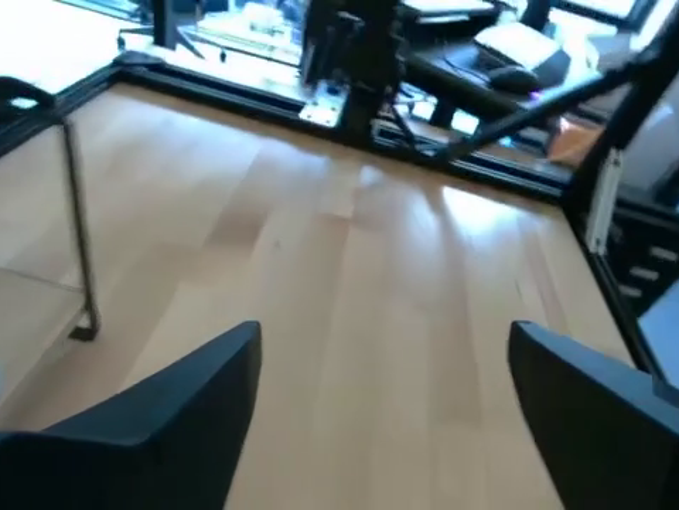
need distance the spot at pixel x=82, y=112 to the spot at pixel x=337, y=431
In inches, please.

about 20.6 inches

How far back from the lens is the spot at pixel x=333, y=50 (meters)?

about 0.620 meters

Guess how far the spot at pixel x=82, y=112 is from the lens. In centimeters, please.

about 59.2 centimeters

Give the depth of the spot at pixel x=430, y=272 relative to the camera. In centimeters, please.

about 51.8 centimeters

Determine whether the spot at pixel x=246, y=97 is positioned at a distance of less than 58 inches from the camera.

yes

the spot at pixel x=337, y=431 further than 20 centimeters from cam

yes

